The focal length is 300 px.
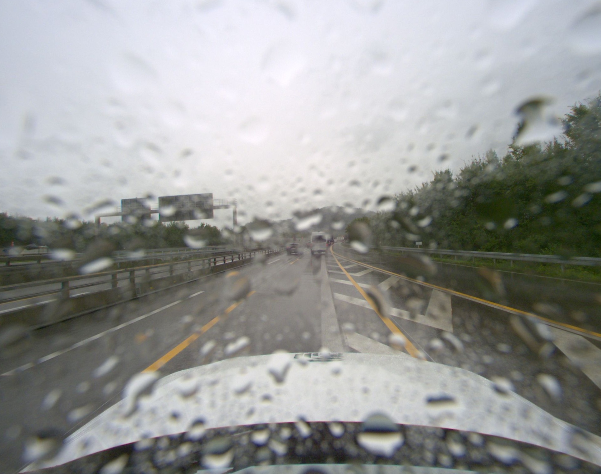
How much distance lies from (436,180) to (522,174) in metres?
9.46

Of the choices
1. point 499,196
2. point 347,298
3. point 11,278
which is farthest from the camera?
point 499,196

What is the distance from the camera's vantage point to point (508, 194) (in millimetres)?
19610

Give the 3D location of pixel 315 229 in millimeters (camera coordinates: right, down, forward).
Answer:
(1745, -758, 33359)

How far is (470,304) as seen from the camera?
6857 mm

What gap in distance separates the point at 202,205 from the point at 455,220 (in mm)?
38756

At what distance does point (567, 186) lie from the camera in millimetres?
15279

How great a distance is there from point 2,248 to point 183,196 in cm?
2278

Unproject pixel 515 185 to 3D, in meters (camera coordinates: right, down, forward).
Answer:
(13.24, -3.15, 17.95)

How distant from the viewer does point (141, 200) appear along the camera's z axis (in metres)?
52.0

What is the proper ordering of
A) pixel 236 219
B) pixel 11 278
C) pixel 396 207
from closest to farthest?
pixel 11 278 → pixel 396 207 → pixel 236 219

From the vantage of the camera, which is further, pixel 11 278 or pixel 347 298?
pixel 11 278

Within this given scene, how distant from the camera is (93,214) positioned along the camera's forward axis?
167 ft

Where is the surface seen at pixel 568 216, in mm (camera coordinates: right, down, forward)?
(14227, -1089, 15303)

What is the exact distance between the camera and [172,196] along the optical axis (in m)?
51.1

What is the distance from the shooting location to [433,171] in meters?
29.8

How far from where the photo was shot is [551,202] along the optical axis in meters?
16.3

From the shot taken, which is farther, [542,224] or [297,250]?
[297,250]

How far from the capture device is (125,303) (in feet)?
26.3

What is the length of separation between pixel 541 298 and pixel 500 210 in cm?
658

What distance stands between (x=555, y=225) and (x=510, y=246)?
3.47 meters

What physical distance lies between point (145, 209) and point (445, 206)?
4591 centimetres

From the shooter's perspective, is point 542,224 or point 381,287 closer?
point 381,287
